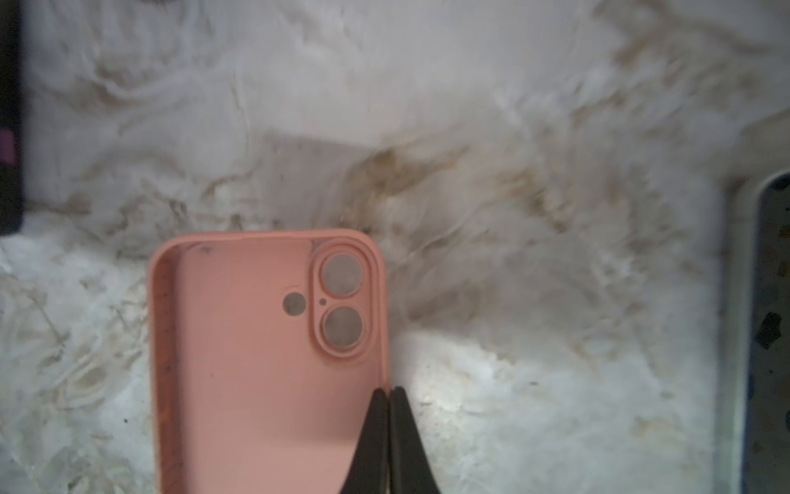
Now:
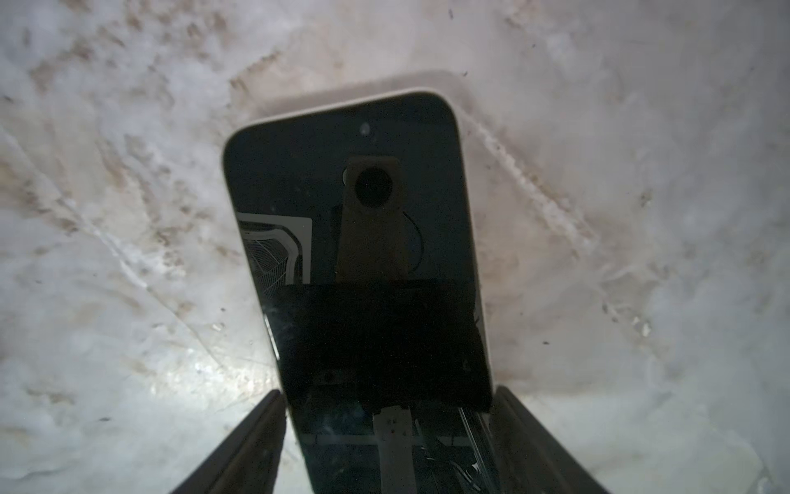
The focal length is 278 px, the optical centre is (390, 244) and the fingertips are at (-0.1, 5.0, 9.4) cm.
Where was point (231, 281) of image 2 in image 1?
[685, 293]
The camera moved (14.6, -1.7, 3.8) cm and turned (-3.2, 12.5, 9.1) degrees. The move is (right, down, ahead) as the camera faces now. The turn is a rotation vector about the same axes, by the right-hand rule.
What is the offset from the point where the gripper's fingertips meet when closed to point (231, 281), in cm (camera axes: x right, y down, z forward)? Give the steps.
Match in image 1: (685, 293)
Lens distortion: small
Corrected for the turn = (685, 293) rotated by (3.2, -12.5, -9.1) degrees = (580, 236)
Disparity in x = 580 − 231 = 349 px
Pixels from centre = 580 − 390 = 190 px
Depth = (focal length × move right − pixels from centre × move ahead) ÷ disparity = (278 × 14.6 − 190 × 3.8) ÷ 349 = (4058.8 − 722) ÷ 349 = 3336.8 ÷ 349 = 9.6 cm
Right of the camera = (x − centre x) × depth ÷ focal length = (231 − 390) × 9.6 ÷ 278 = -5.5 cm
Down from the camera = (y − centre y) × depth ÷ focal length = (281 − 244) × 9.6 ÷ 278 = 1.3 cm
From the fingertips = (right, down, depth) − fingertips = (-5.5, 1.3, 9.6) − (-0.1, 5.0, 9.4) = (-5.4, -3.7, 0.2) cm
Between the fingers? no
